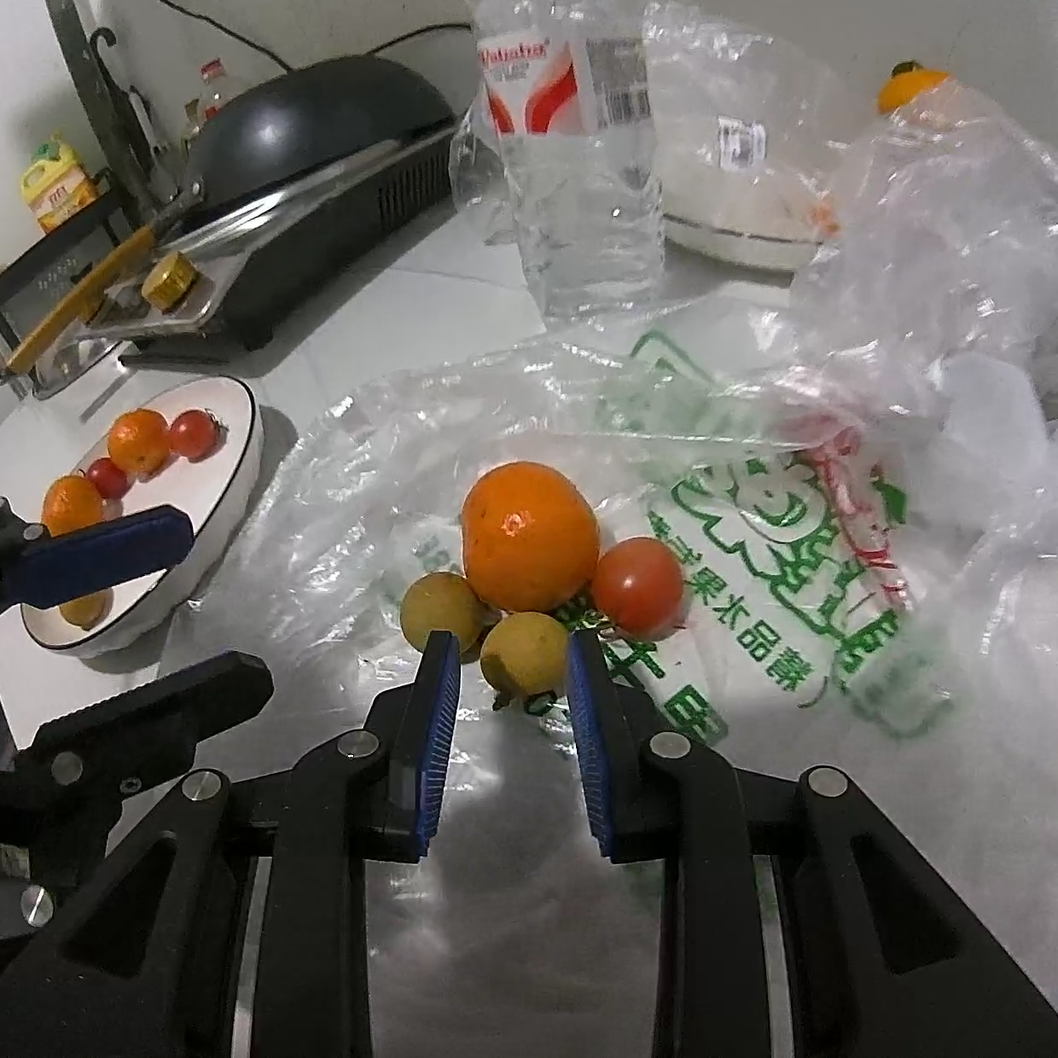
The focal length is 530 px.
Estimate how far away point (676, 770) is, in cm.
7.0
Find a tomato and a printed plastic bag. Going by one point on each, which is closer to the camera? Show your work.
Tomato: at (636, 588), depth ≈ 13.8 cm
Printed plastic bag: at (733, 547), depth ≈ 16.4 cm
Depths: 13.8 < 16.4
Answer: tomato
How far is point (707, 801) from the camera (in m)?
0.06
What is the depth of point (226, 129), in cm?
33.2
